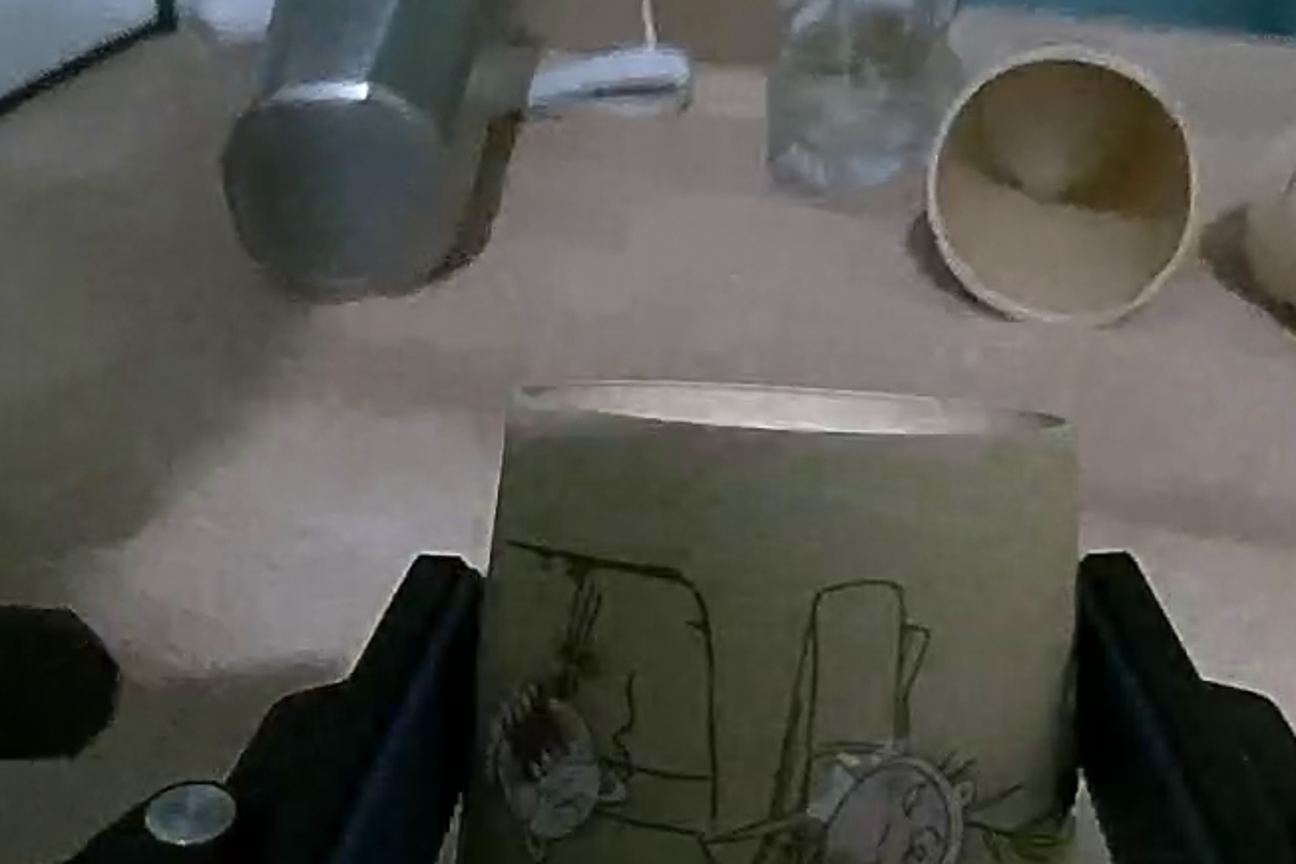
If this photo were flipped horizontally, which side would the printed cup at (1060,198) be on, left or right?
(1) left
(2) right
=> (1) left
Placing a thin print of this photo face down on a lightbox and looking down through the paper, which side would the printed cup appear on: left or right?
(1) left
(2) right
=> (1) left
